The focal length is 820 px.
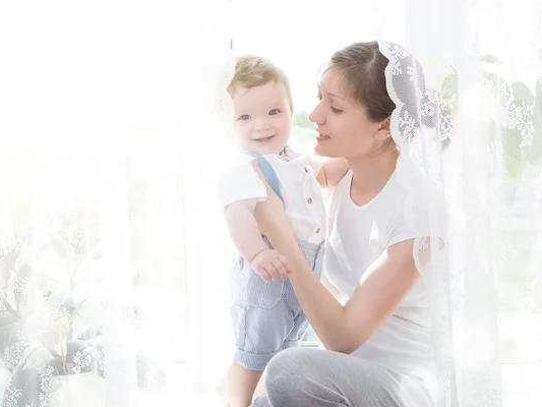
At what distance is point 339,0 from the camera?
214 cm

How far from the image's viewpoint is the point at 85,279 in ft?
6.24

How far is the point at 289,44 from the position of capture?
2172mm

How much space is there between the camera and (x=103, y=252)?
1.87 meters

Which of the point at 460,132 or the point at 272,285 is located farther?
the point at 272,285

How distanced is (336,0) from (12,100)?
85 centimetres

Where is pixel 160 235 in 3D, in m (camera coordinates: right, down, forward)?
(-0.26, 0.08, 1.94)

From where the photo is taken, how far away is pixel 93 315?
192cm

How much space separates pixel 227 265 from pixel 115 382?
38 centimetres

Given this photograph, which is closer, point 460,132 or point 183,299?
point 460,132

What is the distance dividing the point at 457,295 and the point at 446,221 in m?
0.14

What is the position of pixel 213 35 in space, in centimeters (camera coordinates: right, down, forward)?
(-13, -38, 187)

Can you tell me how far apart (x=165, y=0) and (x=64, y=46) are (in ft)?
0.82

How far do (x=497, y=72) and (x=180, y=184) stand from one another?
2.57 ft

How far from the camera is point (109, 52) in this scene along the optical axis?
6.07ft

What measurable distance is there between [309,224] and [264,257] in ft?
0.63

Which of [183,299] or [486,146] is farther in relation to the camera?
[183,299]

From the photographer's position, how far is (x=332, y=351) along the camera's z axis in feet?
5.34

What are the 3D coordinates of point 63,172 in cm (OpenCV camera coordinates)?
(-48, -7, 189)

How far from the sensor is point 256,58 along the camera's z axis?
1800 mm

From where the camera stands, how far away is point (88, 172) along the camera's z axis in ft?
6.17
